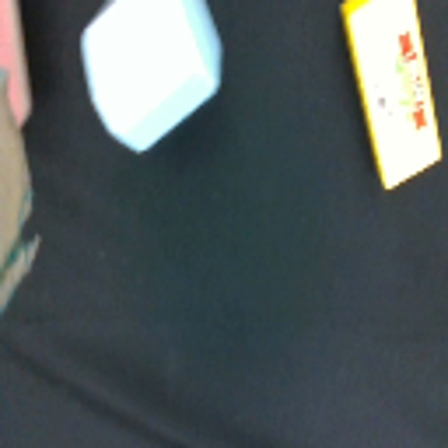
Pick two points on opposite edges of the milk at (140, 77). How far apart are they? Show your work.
True span ≈ 6.7 cm
Edge pixels: (89, 77), (218, 77)
Span in pixels = 218 − 89 = 129 px
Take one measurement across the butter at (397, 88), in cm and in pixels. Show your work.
True span ≈ 4.1 cm
Edge pixels: (361, 96), (430, 82)
Span in pixels = √((430 − 361)² + (96 − 82)²) = 70 px
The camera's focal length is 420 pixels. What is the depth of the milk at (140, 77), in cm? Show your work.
Depth = focal length × true span ÷ span in pixels = 420 × 6.7 ÷ 129 = 21.8 cm
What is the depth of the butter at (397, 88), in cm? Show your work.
Depth = focal length × true span ÷ span in pixels = 420 × 4.1 ÷ 70 = 24.6 cm
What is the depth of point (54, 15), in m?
0.264
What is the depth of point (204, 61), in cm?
22.1
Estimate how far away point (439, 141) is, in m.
0.295
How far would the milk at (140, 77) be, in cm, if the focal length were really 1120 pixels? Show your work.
Depth = focal length × true span ÷ span in pixels = 1120 × 6.7 ÷ 129 = 58.2 cm
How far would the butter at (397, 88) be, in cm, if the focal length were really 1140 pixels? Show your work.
Depth = focal length × true span ÷ span in pixels = 1140 × 4.1 ÷ 70 = 66.8 cm
